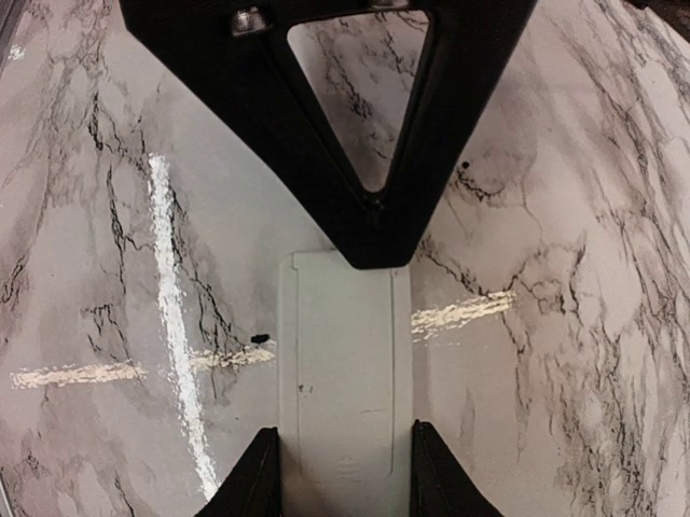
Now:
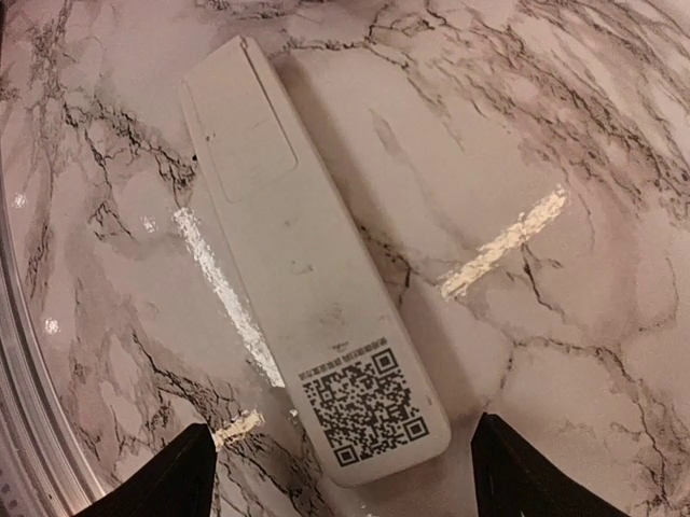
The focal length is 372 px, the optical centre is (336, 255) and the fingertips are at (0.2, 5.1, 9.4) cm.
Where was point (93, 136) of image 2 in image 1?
[118, 187]
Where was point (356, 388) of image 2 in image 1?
out of view
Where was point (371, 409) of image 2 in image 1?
out of view
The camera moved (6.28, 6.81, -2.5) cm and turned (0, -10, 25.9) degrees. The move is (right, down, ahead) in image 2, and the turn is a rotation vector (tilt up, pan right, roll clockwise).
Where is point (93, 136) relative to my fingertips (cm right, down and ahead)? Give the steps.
In image 1: (118, 187)
Lens distortion: too large to triangulate
Estimated depth ≈ 15.4 cm
Right of the camera ≈ -12.3 cm
Down from the camera ≈ -6.1 cm
Offset = (right, down, depth) − fingertips = (-12.3, -6.1, 15.4) − (0.2, 5.1, 9.4) = (-12.5, -11.2, 6.0) cm
Would closing now pinch that exact spot? no
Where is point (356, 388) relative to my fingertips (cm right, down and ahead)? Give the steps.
In image 1: out of view, so can't triangulate
Estimated depth ≈ 9.0 cm
Right of the camera = (x − centre x) × depth / focal length = (356 − 336) × 9.0 / 372 = 0.5 cm
Down from the camera = (y − centre y) × depth / focal length = (388 − 255) × 9.0 / 372 = 3.2 cm
Offset = (right, down, depth) − fingertips = (0.5, 3.2, 9.0) − (0.2, 5.1, 9.4) = (0.3, -1.9, -0.4) cm
Would closing now pinch that exact spot? maybe
